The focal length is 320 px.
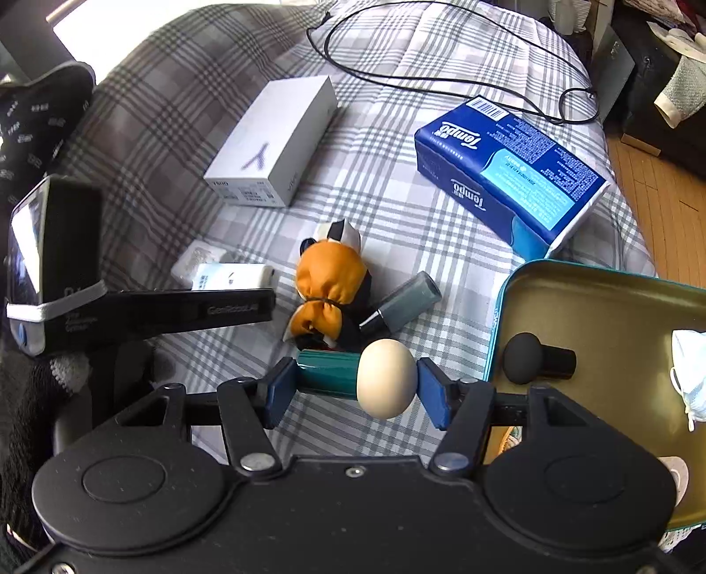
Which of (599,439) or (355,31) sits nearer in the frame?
(599,439)

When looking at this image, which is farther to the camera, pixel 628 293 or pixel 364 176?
pixel 364 176

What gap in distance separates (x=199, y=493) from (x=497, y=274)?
0.883ft

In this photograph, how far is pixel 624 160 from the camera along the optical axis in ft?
2.26

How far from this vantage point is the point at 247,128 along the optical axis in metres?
0.34

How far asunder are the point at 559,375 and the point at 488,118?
22.9 centimetres

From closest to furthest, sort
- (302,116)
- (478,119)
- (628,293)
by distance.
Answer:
(628,293) < (478,119) < (302,116)

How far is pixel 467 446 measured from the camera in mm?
61

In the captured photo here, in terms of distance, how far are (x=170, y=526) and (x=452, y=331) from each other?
0.24m

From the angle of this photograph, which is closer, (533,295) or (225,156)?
(533,295)

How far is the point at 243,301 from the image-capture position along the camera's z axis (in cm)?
17.2

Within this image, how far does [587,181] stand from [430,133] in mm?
144

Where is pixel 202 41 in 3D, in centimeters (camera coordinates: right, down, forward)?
(-20.7, -33.4, 31.7)

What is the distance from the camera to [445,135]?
262mm

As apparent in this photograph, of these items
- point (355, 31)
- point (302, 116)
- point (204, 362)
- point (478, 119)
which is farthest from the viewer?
point (355, 31)

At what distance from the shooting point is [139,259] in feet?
0.98

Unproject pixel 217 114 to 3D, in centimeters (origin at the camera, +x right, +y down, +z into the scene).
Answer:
(-17.8, -22.3, 35.6)

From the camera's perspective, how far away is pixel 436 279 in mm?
276

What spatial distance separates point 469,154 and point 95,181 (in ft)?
1.22

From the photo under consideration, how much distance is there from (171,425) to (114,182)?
330 millimetres

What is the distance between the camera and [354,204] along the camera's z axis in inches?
12.83

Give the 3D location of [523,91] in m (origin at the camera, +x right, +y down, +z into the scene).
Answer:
(0.221, -0.259, 0.337)

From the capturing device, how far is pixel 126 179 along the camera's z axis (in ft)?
0.91
